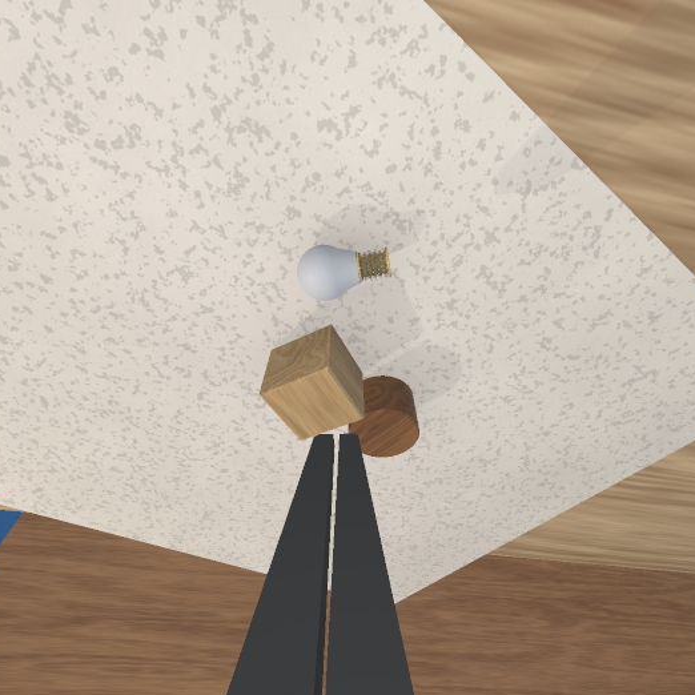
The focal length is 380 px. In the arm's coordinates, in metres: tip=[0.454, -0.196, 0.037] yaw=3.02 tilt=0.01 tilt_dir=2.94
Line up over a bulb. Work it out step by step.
Bulb: at (338, 270)
Going straight down, the gripper lands at: (341, 323)
Error right in the picture ~ 0.002 m
Error up in the picture ~ 0.034 m
Picture right, in the arm's axes = (cos(yaw), sin(yaw)) = (cos(3.02), sin(3.02)) = (-0.993, 0.121)
Picture up, in the arm's axes = (-sin(yaw), cos(yaw)) = (-0.121, -0.993)
Move = error right * picture right + error up * picture up = 0.002 * (-0.993, 0.121) + 0.034 * (-0.121, -0.993) = (-0.006, -0.034) m
Target = tip + move = (0.454, -0.196) + (-0.006, -0.034) = (0.448, -0.230) m
Distance to move = sqrt((-0.006)**2 + (-0.034)**2) = 0.035 m
Lined up already (within 0.02 m)? 0.035 >= 0.02, so no
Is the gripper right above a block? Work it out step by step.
Block: at (314, 384)
Going straight down, the gripper lands at: (341, 323)
Error right in the picture ~ -0.010 m
Error up in the picture ~ -0.007 m
Picture right, in the arm's axes = (cos(yaw), sin(yaw)) = (cos(3.02), sin(3.02)) = (-0.993, 0.121)
Picture up, in the arm's axes = (-sin(yaw), cos(yaw)) = (-0.121, -0.993)
Move = error right * picture right + error up * picture up = -0.010 * (-0.993, 0.121) + (-0.007) * (-0.121, -0.993) = (0.011, 0.006) m
Target = tip + move = (0.454, -0.196) + (0.011, 0.006) = (0.465, -0.190) m
Distance to move = sqrt(0.011**2 + 0.006**2) = 0.013 m
Lined up (within 0.02 m)? 0.013 < 0.02, so yes
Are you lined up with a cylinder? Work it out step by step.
Cylinder: at (386, 418)
Going straight down, the gripper lands at: (341, 323)
Error right in the picture ~ 0.020 m
Error up in the picture ~ -0.037 m
Picture right, in the arm's axes = (cos(yaw), sin(yaw)) = (cos(3.02), sin(3.02)) = (-0.993, 0.121)
Picture up, in the arm's axes = (-sin(yaw), cos(yaw)) = (-0.121, -0.993)
Move = error right * picture right + error up * picture up = 0.020 * (-0.993, 0.121) + (-0.037) * (-0.121, -0.993) = (-0.015, 0.039) m
Target = tip + move = (0.454, -0.196) + (-0.015, 0.039) = (0.439, -0.157) m
Distance to move = sqrt((-0.015)**2 + 0.039**2) = 0.042 m
Lined up (within 0.02 m)? 0.042 >= 0.02, so no
